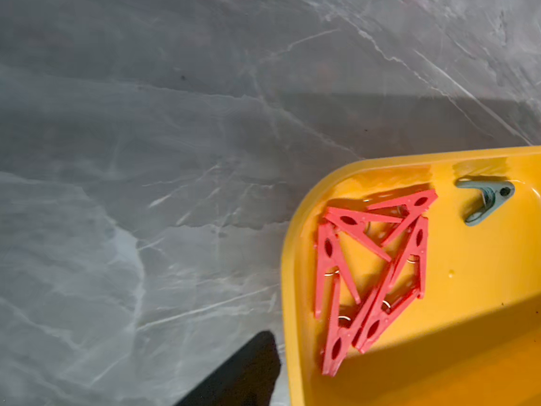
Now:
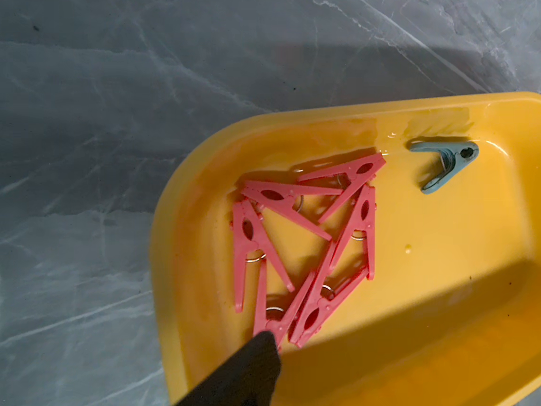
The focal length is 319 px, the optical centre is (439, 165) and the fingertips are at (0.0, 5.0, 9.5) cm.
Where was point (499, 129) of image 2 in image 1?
[534, 173]
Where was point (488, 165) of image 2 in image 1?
[522, 203]
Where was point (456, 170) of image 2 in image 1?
[495, 206]
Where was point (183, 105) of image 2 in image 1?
[282, 141]
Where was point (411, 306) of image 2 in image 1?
[452, 325]
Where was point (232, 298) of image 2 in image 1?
[312, 305]
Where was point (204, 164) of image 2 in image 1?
[319, 197]
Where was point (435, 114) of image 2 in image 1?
[482, 160]
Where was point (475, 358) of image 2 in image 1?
[505, 378]
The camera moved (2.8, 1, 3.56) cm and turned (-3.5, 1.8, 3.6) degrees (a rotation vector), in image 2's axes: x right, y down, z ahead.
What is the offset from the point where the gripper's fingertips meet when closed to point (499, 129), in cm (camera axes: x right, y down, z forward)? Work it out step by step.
Match in image 1: (534, 173)
Lens distortion: small
With the camera's turn undone = (534, 173) rotated by (3.5, -1.8, -3.6) degrees = (523, 148)
Parallax in x = 523 - 499 = 24 px
Pixels from centre = 523 - 439 = 84 px
Depth = (focal length × move right - pixels from centre × move ahead) / parallax = (319 × 2.8 - 84 × 3.56) / 24 = (893.2 - 299.04) / 24 = 594.16 / 24 = 24.8 cm
Right of the camera ≈ 4.6 cm
Down from the camera ≈ -2.6 cm
Offset = (right, down, depth) - fingertips = (4.6, -2.6, 24.8) - (0.0, 5.0, 9.5) = (4.6, -7.6, 15.3) cm
Is that point where the fingertips would close? no
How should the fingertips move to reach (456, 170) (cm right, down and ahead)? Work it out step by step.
Match in image 1: (495, 206)
Lens distortion: small
With the camera's turn undone = (495, 206) rotated by (3.5, -1.8, -3.6) degrees = (486, 183)
Parallax in x = 486 - 456 = 30 px
Pixels from centre = 486 - 439 = 47 px
Depth = (focal length × move right - pixels from centre × move ahead) / parallax = (319 × 2.8 - 47 × 3.56) / 30 = (893.2 - 167.32) / 30 = 725.88 / 30 = 24.2 cm
Right of the camera = (x - centre x) × depth / focal length = (456 - 439) × 24.2 / 319 = 1.3 cm
Down from the camera = (y - centre y) × depth / focal length = (170 - 165) × 24.2 / 319 = 0.4 cm
Offset = (right, down, depth) - fingertips = (1.3, 0.4, 24.2) - (0.0, 5.0, 9.5) = (1.3, -4.6, 14.7) cm
Is that point where the fingertips would close? no
